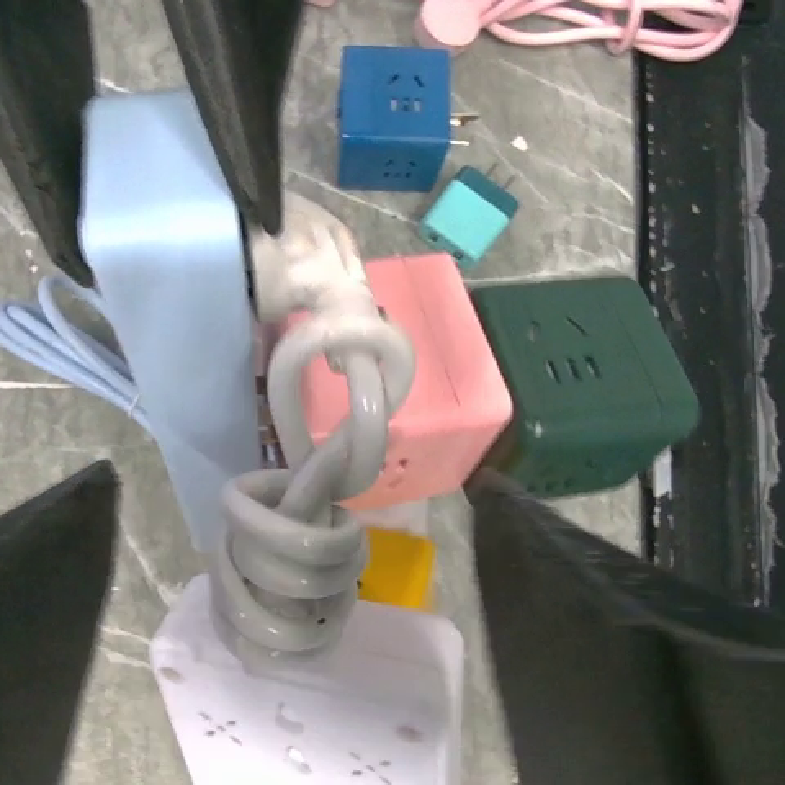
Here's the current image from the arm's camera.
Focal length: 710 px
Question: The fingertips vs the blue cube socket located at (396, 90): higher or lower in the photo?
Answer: lower

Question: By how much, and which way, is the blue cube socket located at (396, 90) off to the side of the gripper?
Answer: 4.2 centimetres to the right

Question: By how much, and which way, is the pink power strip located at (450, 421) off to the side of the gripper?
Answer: 3.8 centimetres to the right

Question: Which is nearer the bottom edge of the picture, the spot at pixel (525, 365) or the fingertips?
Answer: the fingertips

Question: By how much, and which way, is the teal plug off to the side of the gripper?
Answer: 8.5 centimetres to the right

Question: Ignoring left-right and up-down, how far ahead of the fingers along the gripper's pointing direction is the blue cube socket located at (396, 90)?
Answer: 28.7 centimetres

